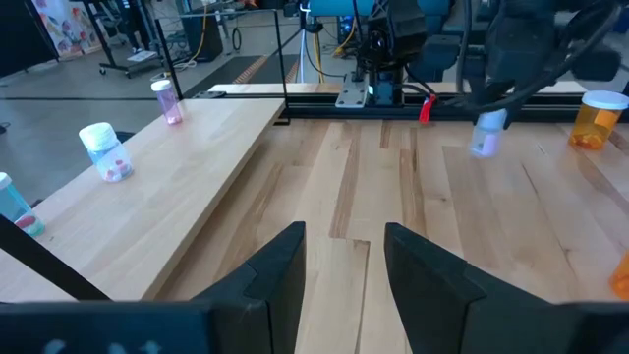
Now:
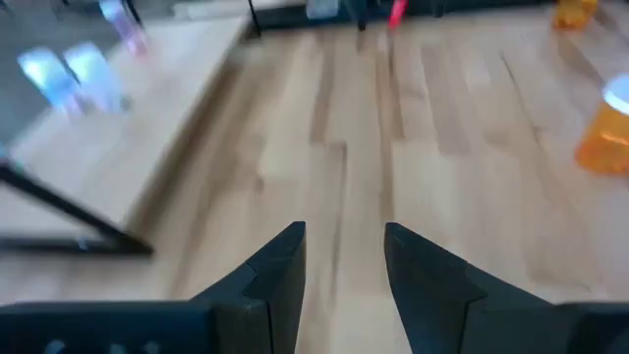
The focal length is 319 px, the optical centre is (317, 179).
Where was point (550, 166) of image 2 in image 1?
[584, 291]
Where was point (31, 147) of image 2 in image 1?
[58, 205]
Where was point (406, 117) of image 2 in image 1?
[429, 218]
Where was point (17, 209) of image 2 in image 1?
[29, 273]
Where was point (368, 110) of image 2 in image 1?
[391, 206]
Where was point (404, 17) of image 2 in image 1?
[429, 118]
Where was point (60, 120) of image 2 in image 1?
[95, 179]
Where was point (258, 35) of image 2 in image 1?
[288, 119]
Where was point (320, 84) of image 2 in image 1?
[345, 173]
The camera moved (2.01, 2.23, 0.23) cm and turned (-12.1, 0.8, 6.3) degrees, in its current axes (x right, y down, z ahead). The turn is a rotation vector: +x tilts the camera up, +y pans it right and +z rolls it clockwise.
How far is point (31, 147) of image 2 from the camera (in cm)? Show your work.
In image 1: (58, 205)
Lens distortion: small
With the camera's turn undone = (58, 205) rotated by (12.1, -0.8, -6.3) degrees = (52, 166)
Parallax in x = 52 - 31 = 21 px
Pixels from centre = 52 - 317 = -265 px
Depth = (focal length * move right - pixels from centre * move ahead) / parallax = (319 * 2.01 - (-265) * 0.23) / 21 = (641.19 - (-60.95)) / 21 = 702.14 / 21 = 33.4 cm
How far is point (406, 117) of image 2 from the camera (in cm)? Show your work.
In image 1: (429, 218)
Lens distortion: small
With the camera's turn undone = (429, 218) rotated by (12.1, -0.8, -6.3) degrees = (424, 138)
Parallax in y = 138 - 117 = 21 px
Pixels from centre = 138 - 179 = -41 px
Depth = (focal length * move down - pixels from centre * move ahead) / parallax = (319 * 2.23 - (-41) * 0.23) / 21 = (711.37 - (-9.43)) / 21 = 720.8 / 21 = 34.3 cm
